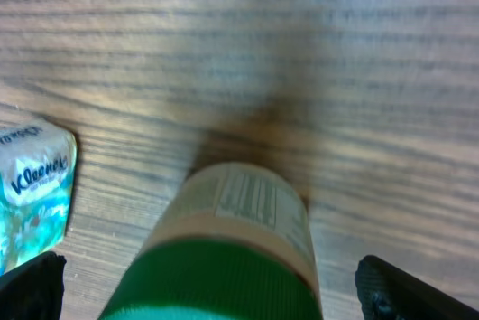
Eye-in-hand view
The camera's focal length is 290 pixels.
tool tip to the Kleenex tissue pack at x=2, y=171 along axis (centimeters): 2.7
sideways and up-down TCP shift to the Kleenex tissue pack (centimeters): 8.3 to the left, then 2.1 up
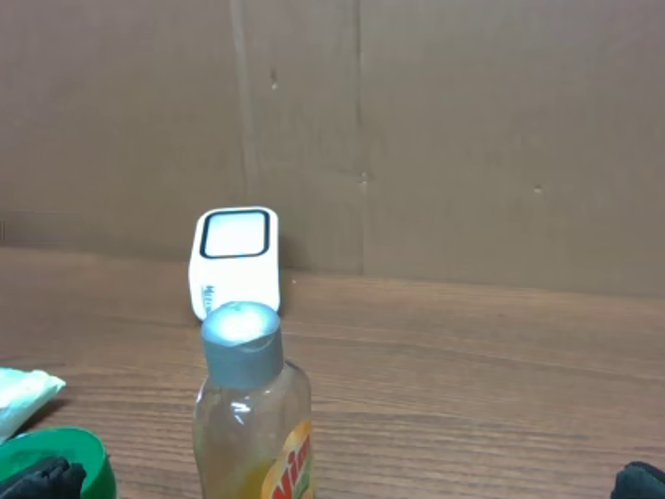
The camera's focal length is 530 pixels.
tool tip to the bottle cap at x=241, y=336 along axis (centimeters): 10.5
